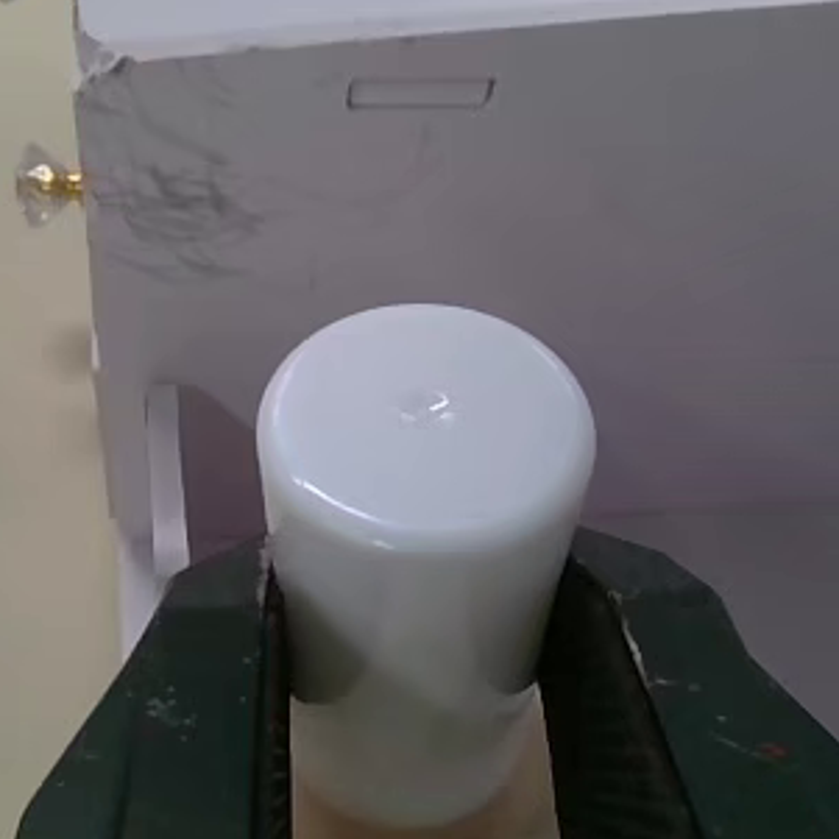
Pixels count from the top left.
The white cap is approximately 22 millimeters in width.
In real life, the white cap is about 48 millimeters long.
